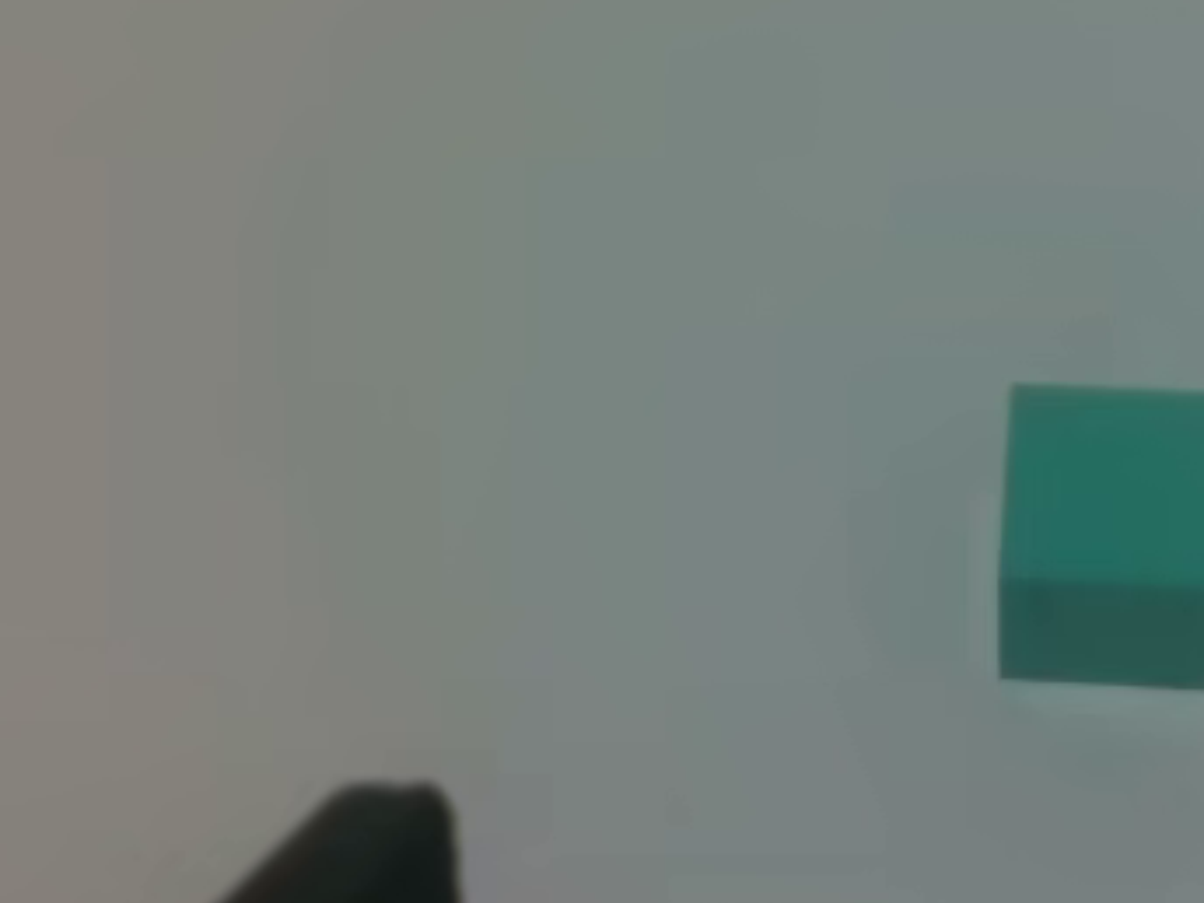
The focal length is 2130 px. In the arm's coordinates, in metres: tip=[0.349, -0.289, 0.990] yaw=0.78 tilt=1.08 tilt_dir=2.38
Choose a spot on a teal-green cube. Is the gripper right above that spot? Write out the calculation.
Teal-green cube: pixel (1118, 544)
Going straight down, the gripper lands: below the image
Offset right in the image ≈ 0.033 m
Offset up in the image ≈ 0.150 m
Image right, in the arm's axes = (cos(yaw), sin(yaw)) = (cos(0.78), sin(0.78)) = (0.711, 0.703)
Image up, in the arm's axes = (-sin(yaw), cos(yaw)) = (-0.703, 0.711)
Move = offset right × image right + offset up × image up = 0.033 × (0.711, 0.703) + 0.150 × (-0.703, 0.711) = (-0.082, 0.130) m
New position = tip + move = (0.349, -0.289) + (-0.082, 0.130) = (0.267, -0.159) m
Length of the move = √((-0.082)² + 0.130²) = 0.154 m
Lined up (within 0.02 m)? 0.154 ≥ 0.02, so no
